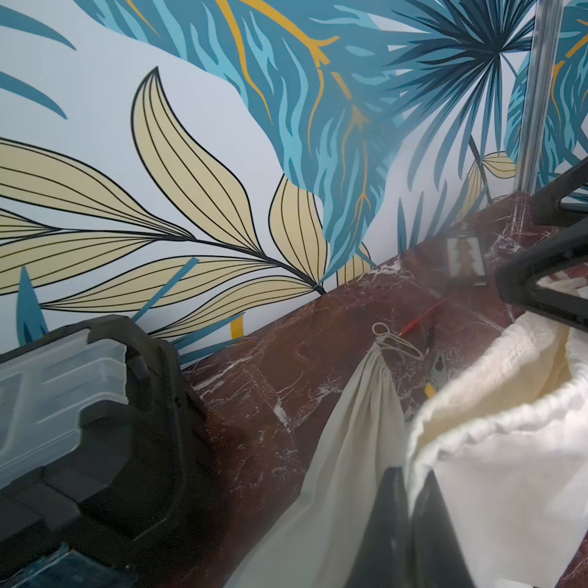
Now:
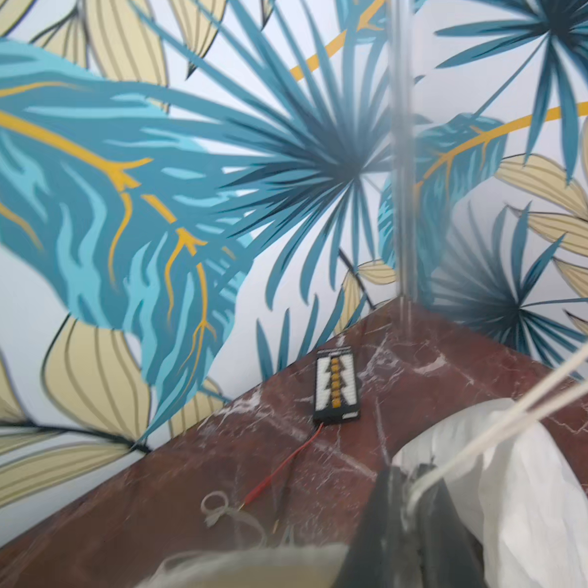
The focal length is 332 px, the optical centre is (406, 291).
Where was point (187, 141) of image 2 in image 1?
[365, 17]
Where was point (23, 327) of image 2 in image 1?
[260, 180]
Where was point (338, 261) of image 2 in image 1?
[468, 149]
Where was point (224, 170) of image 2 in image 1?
[389, 48]
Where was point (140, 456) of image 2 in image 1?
[319, 295]
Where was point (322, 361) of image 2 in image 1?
[451, 241]
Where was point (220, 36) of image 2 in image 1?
out of view
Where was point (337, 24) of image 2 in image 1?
out of view
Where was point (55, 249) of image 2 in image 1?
[277, 118]
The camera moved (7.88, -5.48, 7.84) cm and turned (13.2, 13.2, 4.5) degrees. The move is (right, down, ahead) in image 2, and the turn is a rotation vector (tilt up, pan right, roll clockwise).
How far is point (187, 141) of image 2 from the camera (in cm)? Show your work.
Match in image 1: (365, 17)
Lens distortion: small, but non-square pixels can throw off triangulation
Estimated depth ≈ 39.7 cm
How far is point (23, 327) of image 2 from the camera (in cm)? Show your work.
Match in image 1: (260, 180)
Lens distortion: small, but non-square pixels can throw off triangulation
Estimated depth ≈ 33.2 cm
